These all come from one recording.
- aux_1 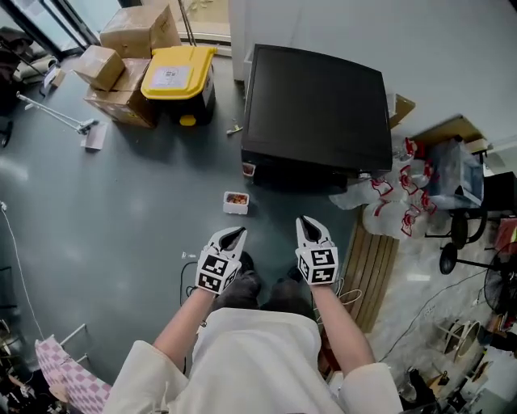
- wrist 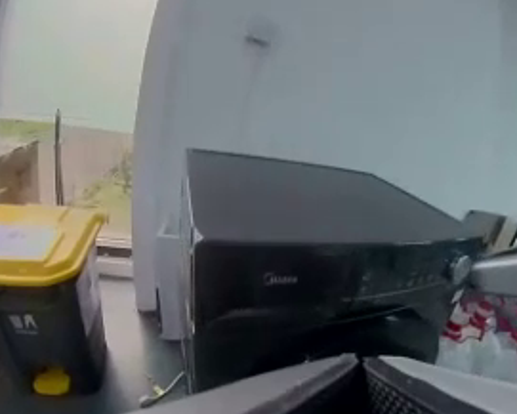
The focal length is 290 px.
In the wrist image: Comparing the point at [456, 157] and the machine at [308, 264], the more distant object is the point at [456, 157].
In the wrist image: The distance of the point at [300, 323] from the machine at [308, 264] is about 0.10 meters.
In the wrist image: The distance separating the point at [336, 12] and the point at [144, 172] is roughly 0.95 meters.
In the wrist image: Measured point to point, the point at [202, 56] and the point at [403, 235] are 0.93 meters apart.
